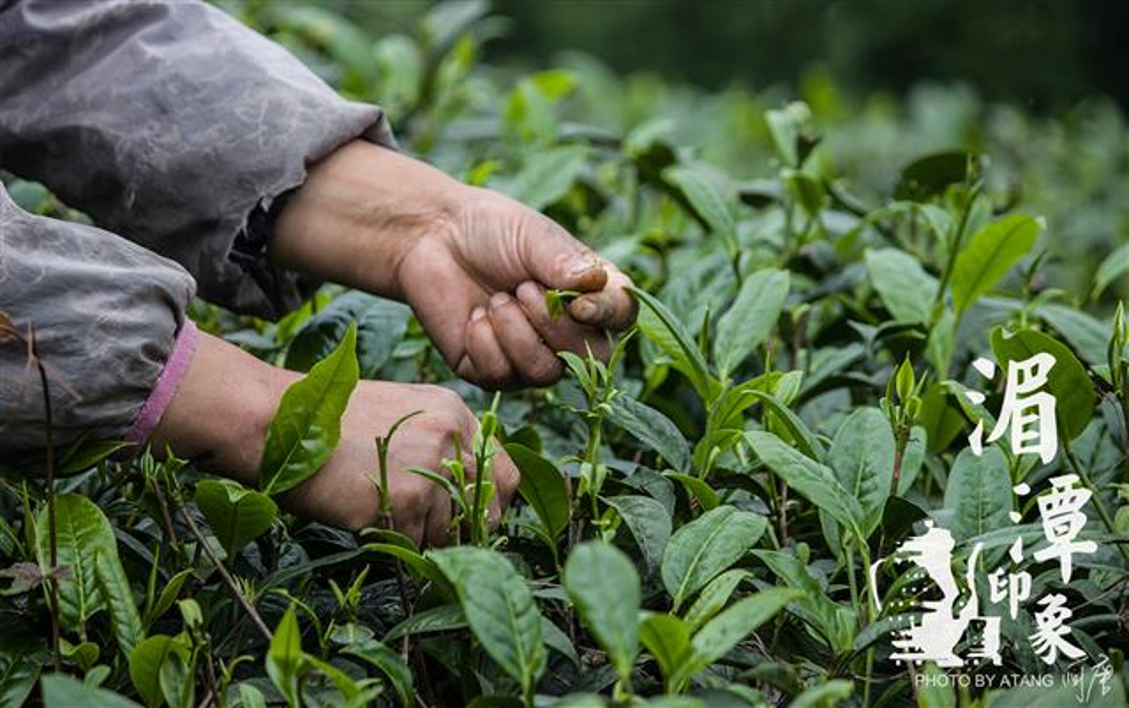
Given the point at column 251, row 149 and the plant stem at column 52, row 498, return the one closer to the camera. The plant stem at column 52, row 498.
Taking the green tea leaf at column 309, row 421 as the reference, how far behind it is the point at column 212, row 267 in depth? 26cm.
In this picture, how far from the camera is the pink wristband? 112cm.
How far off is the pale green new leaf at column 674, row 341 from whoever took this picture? 120cm.
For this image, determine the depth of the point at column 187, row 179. 136cm.
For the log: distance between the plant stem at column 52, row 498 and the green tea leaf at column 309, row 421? 13cm.
